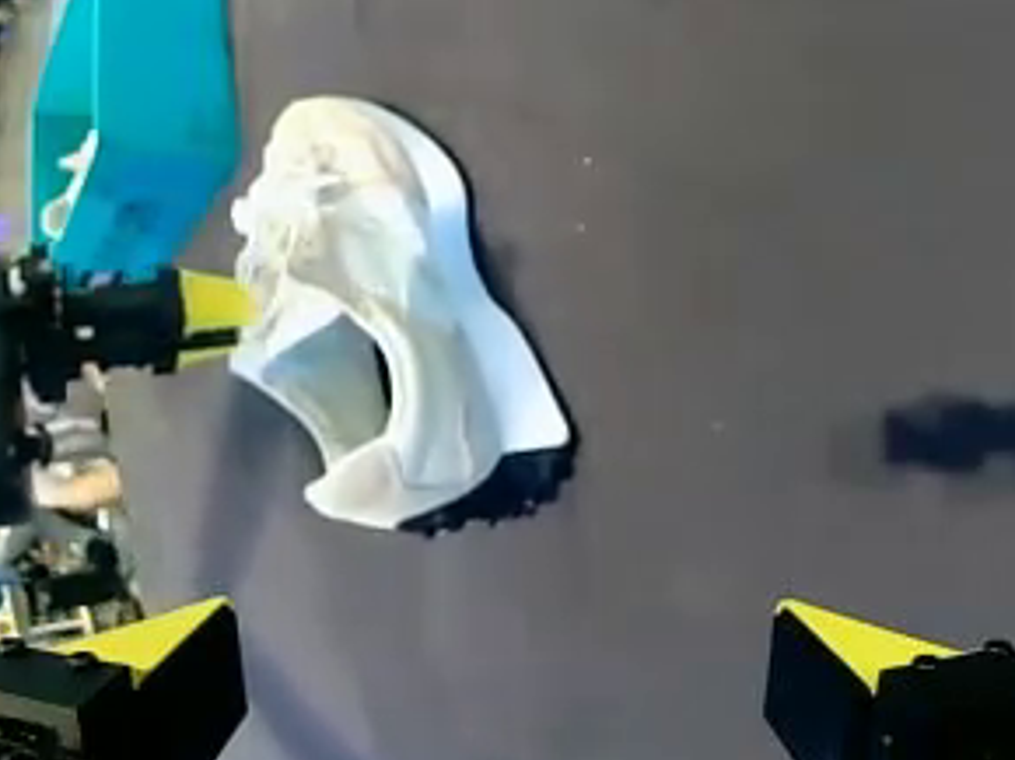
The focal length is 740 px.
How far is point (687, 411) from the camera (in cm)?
31.7
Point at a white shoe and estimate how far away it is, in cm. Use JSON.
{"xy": [362, 271], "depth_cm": 35.4}
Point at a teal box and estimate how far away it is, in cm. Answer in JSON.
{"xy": [134, 71], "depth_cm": 55.8}
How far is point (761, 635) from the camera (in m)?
0.292
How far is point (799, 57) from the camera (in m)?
0.268
